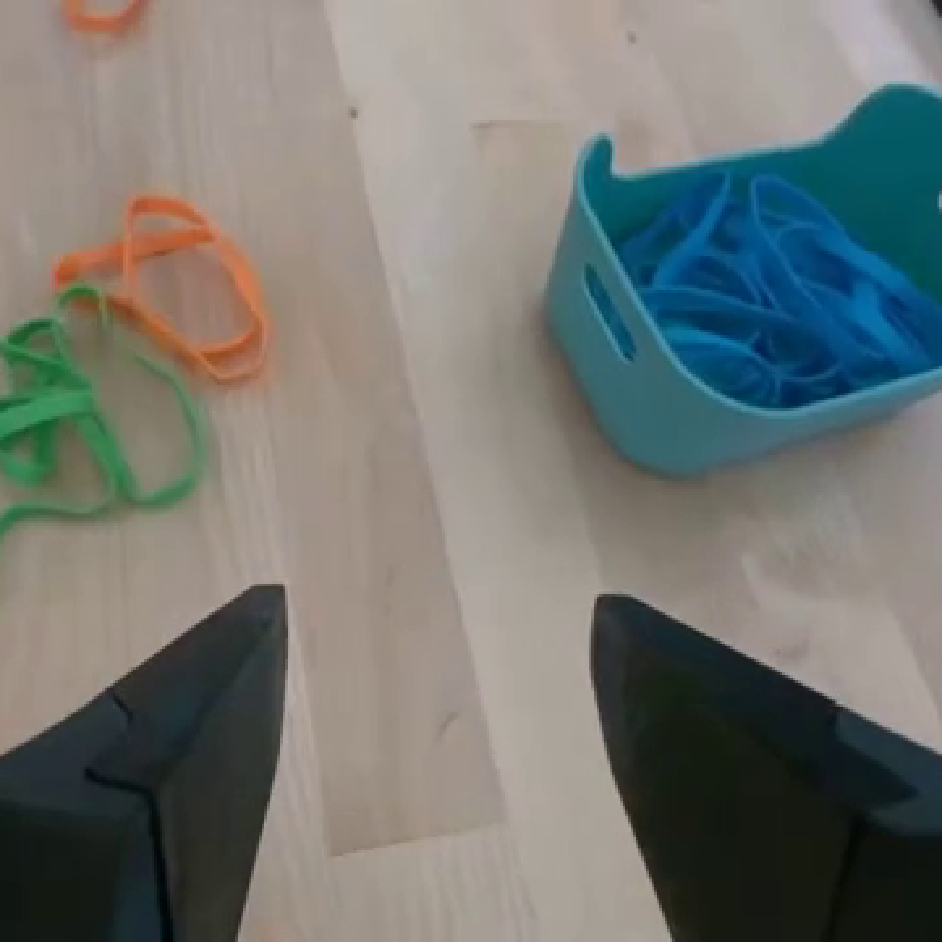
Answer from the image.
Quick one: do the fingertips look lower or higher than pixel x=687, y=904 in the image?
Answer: higher
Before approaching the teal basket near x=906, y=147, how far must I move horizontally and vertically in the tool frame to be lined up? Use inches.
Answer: 6.9 inches right and 2.3 inches up
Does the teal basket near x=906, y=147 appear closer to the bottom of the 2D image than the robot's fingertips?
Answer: no
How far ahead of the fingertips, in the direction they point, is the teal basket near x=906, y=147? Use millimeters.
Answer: approx. 216 millimeters
